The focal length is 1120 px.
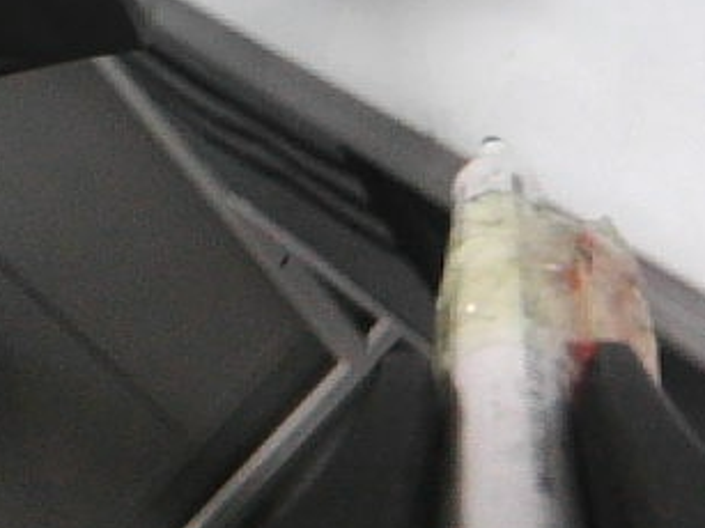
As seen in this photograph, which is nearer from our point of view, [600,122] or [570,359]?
[570,359]

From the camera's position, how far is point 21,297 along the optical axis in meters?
1.19

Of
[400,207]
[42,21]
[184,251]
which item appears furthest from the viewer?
[184,251]

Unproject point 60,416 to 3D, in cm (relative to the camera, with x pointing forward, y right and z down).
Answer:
(129.2, -30.6, 15.8)

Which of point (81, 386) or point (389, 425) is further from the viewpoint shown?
point (81, 386)

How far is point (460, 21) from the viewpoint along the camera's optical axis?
354 millimetres

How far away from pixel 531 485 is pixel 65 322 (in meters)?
1.18

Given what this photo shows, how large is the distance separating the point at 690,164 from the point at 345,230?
0.45 metres

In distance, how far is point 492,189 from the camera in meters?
0.14

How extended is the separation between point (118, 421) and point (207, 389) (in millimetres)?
107

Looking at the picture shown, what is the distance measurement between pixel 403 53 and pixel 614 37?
3.94 inches

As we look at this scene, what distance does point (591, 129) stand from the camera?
12.57 inches

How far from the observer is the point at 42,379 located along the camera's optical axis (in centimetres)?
125.5

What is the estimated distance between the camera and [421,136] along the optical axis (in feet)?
1.27

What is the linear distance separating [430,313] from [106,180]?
20.75 inches

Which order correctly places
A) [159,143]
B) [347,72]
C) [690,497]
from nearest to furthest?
[690,497], [347,72], [159,143]

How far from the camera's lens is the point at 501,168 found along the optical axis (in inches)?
5.99

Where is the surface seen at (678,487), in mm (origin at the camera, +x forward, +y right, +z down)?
(85, 25, 17)

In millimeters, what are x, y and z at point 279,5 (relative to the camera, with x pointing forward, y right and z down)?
(442, -29, -101)

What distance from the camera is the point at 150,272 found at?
1.25m

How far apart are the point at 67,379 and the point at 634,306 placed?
46.78 inches

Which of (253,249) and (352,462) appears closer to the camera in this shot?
(352,462)

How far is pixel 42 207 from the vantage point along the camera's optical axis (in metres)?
1.15
